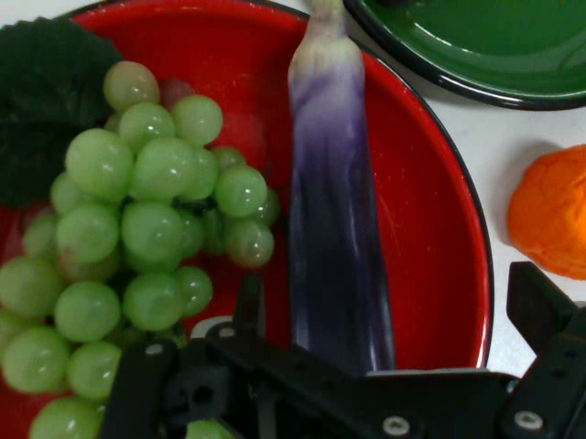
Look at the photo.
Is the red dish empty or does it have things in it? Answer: It has things in it, including a bunch of green grapes and an eggplant.
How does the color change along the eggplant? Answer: It fades from pale cream at the top to dark purple lower down.
Tell me how far into the scene pixel <6, 358> sits, measured from the camera. Answer: 18.0 cm
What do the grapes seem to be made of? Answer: They look like shiny artificial grapes made of plastic or rubber.
